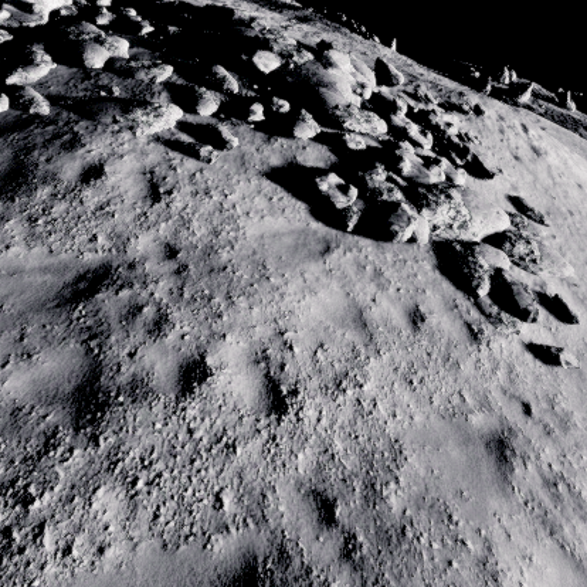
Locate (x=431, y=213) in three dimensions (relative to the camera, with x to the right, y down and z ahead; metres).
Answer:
(2.72, -1.59, 9.76)

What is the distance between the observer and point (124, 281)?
235 inches

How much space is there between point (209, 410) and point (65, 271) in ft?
9.11

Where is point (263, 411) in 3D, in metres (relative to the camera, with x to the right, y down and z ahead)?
(-0.37, 1.39, 5.20)

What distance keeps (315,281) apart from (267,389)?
2453mm

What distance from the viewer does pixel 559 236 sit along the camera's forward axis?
41.5ft

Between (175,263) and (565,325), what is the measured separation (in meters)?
7.71

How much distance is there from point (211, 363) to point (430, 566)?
10.1 ft

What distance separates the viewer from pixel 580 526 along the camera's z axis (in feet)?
19.1

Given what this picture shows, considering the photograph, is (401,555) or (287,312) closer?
(401,555)

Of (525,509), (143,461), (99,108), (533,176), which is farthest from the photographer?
(533,176)

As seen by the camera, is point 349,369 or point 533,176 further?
point 533,176

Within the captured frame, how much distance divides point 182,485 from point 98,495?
2.57 ft

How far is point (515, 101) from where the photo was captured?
77.6 m

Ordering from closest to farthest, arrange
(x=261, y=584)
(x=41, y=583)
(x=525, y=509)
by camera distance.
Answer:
(x=41, y=583) < (x=261, y=584) < (x=525, y=509)

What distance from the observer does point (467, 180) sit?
12499mm

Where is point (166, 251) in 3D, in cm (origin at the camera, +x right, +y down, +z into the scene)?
(-195, -62, 673)

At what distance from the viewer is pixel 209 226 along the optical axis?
7.50 m

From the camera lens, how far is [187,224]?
24.0ft

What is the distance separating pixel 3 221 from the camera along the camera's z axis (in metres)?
5.93

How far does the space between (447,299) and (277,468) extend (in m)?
4.96

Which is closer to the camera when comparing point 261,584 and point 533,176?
point 261,584

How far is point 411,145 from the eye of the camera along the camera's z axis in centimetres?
1246
